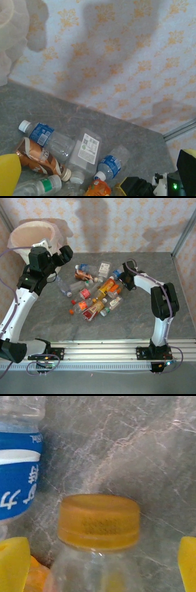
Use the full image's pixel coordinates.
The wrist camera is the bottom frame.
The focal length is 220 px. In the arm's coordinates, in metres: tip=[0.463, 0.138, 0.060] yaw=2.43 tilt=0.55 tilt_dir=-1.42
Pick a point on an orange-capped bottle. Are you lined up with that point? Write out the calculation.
Orange-capped bottle: pixel (99, 520)
Spot straight below the gripper: (103, 546)
Gap right in the image ≈ 0.000 m
Gap up in the image ≈ 0.013 m
Image right, in the arm's axes = (cos(yaw), sin(yaw)) = (cos(2.43), sin(2.43)) = (-0.757, 0.653)
Image up, in the arm's axes = (-sin(yaw), cos(yaw)) = (-0.653, -0.757)
Move = gap right * image right + gap up * image up = 0.000 * (-0.757, 0.653) + 0.013 * (-0.653, -0.757) = (-0.008, -0.010) m
Goal = tip + move = (0.463, 0.138) + (-0.008, -0.010) = (0.455, 0.128) m
Distance to move = sqrt((-0.008)^2 + (-0.010)^2) = 0.013 m
Lined up (within 0.02 m)? 0.013 < 0.02, so yes
